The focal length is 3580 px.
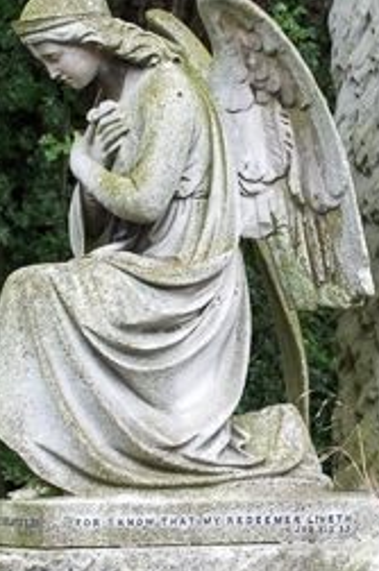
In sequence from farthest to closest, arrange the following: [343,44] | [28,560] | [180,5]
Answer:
[180,5], [343,44], [28,560]

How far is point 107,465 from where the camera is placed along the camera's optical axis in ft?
34.7

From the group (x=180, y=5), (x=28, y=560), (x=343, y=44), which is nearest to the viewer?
(x=28, y=560)

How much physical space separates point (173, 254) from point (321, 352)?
4927 mm

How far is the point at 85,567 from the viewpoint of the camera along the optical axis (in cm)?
1014

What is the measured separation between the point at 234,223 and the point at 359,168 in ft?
2.74

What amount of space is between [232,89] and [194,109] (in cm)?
37

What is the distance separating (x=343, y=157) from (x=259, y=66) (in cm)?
49

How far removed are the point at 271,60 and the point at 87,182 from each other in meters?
0.80

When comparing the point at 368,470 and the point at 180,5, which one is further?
the point at 180,5

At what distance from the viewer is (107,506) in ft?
33.9

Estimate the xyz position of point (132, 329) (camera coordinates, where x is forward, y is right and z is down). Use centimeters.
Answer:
(1073, -17, 13)

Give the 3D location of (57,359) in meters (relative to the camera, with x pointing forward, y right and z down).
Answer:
(10.65, -0.39, 0.22)

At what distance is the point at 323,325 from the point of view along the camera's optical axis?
54.0 ft

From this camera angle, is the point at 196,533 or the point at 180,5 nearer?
the point at 196,533

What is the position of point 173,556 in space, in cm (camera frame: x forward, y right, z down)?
(1032, -5, 78)

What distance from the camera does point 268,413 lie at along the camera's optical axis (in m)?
11.3

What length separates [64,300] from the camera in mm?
10671

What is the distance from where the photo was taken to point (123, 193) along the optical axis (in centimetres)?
1107

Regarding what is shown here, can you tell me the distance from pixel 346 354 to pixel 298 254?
2.17 ft

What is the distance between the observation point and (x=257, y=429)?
11258mm

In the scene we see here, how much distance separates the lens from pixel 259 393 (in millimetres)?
16370

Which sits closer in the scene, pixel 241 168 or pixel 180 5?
pixel 241 168
